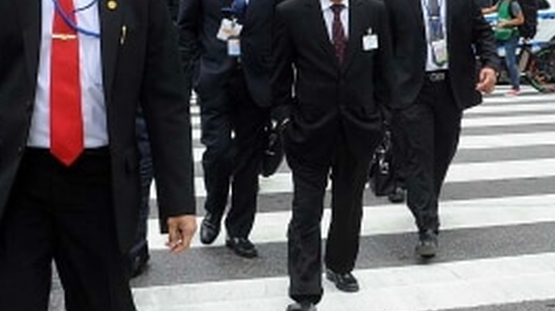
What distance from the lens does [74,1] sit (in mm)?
3138

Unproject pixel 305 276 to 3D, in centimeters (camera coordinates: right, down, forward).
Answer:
(13, 54, 498)

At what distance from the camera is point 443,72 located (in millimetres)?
6547

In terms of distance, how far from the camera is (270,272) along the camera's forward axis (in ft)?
20.2

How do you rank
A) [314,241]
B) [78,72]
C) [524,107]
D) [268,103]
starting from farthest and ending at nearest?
[524,107], [268,103], [314,241], [78,72]

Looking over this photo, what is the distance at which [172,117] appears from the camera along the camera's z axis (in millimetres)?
3278

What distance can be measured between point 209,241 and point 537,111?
729cm

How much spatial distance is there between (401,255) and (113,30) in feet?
12.0

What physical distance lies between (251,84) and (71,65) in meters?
3.04

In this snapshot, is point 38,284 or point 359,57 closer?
point 38,284

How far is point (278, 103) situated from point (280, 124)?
117 millimetres

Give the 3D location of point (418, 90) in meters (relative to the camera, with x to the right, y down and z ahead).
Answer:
(0.83, -0.38, 6.46)

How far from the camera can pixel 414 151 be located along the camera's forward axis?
6.47 m

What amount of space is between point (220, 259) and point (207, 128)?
2.58ft

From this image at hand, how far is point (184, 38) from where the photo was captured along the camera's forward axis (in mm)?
6614

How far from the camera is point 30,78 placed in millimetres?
3087

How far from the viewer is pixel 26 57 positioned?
309cm

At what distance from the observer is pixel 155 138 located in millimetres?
3278

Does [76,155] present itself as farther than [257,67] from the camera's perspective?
No

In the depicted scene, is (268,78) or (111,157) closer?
(111,157)

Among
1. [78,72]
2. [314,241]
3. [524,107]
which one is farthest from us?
[524,107]

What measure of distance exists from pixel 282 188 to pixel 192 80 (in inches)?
73.3

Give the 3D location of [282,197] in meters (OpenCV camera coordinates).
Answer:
(0.04, 0.31, 8.31)
